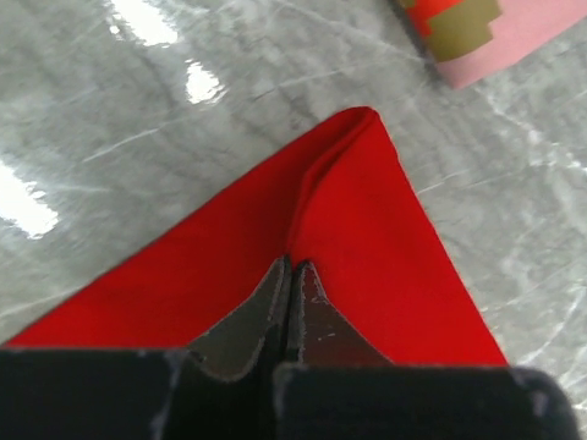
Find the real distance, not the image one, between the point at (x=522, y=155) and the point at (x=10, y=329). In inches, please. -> The distance from the point at (x=522, y=155) to the point at (x=10, y=329) is 10.0 inches.
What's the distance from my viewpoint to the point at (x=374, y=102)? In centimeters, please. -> The distance from the camera to the point at (x=374, y=102) is 21.6 centimeters.
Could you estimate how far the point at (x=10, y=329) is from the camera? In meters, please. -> The distance from the camera to the point at (x=10, y=329) is 0.201 meters.
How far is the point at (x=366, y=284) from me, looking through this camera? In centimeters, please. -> In camera coordinates, the point at (x=366, y=284) has a depth of 22.4 centimeters.
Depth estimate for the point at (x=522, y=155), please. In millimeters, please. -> The estimated depth of the point at (x=522, y=155) from the camera is 247 millimeters.
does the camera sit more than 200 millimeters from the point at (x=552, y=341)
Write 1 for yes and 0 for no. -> 1
